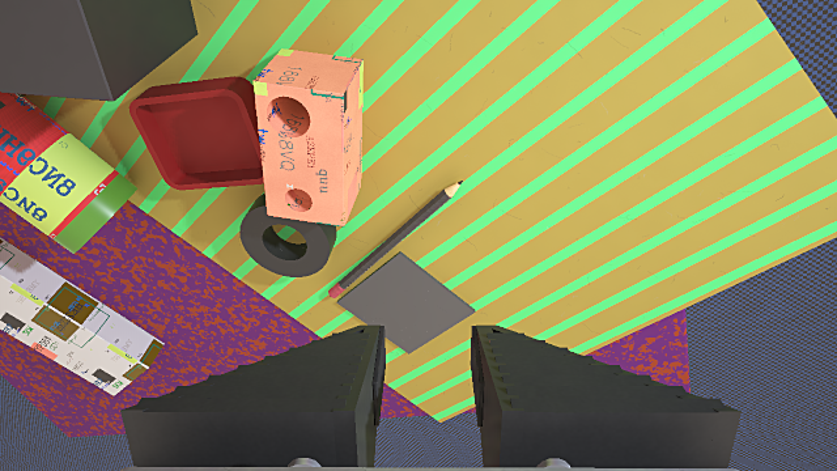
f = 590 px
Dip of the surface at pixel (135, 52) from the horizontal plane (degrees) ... 90 degrees
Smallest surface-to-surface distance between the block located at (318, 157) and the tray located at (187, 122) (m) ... 0.007 m
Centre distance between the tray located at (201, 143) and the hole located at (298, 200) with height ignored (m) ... 0.071 m
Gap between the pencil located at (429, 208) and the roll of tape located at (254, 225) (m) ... 0.021 m
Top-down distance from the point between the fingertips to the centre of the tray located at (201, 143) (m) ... 0.190 m
